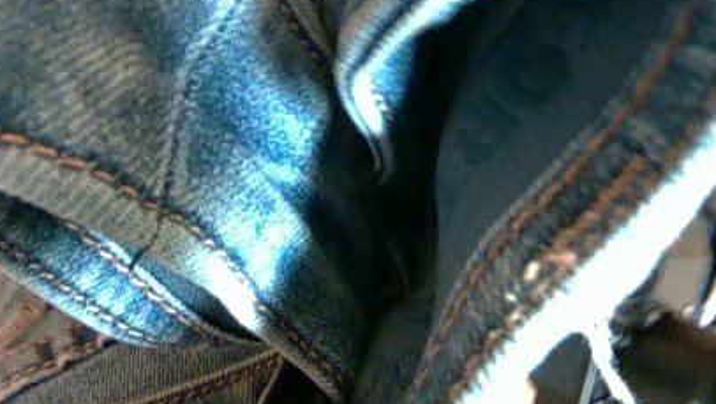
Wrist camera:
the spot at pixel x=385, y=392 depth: 7.6 cm
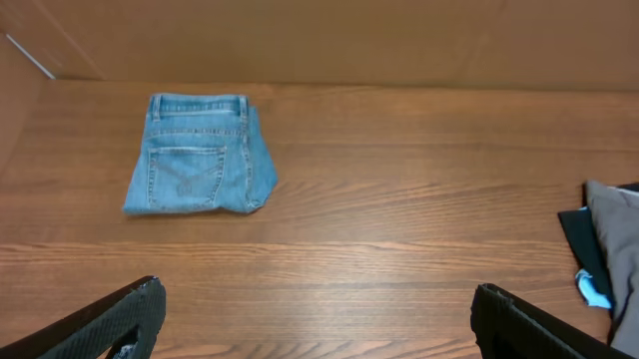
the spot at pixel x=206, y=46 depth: 64.7 cm
